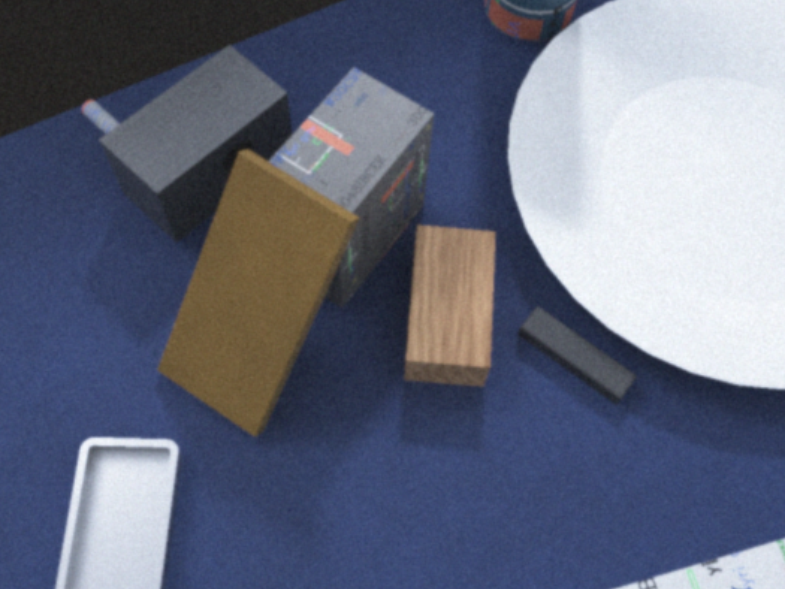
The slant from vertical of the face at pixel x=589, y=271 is 69°.
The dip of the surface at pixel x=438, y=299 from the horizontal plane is 0°.
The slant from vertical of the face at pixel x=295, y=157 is 90°.
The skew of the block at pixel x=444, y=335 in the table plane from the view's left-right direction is 85°.
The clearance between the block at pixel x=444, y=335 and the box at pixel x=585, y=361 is 0.016 m.
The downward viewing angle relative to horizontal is 64°.
